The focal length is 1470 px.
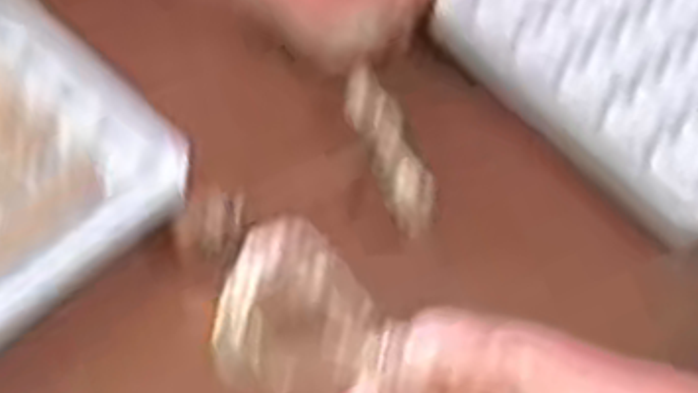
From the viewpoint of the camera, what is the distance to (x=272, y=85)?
1.353 feet

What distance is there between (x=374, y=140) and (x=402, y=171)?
0.011 meters

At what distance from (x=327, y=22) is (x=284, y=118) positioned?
0.029 metres

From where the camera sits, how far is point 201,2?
421mm

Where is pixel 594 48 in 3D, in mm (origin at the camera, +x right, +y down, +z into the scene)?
(66, -40, 411)

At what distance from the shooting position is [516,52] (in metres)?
0.408

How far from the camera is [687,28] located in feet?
1.377

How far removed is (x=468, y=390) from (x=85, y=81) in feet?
0.676

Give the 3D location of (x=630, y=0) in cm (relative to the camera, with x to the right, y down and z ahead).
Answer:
(7.7, -5.4, 42.1)

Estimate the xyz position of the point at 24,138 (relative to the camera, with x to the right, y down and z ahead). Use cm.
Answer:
(-8.4, -1.5, 37.6)

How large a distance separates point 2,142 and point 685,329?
18.0 centimetres

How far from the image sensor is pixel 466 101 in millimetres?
418

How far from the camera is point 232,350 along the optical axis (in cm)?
21.4

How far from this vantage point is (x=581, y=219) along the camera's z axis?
0.400 meters

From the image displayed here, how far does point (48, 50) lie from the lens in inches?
15.55

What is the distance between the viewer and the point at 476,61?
1.352ft

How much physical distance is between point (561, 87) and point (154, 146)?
11.1cm
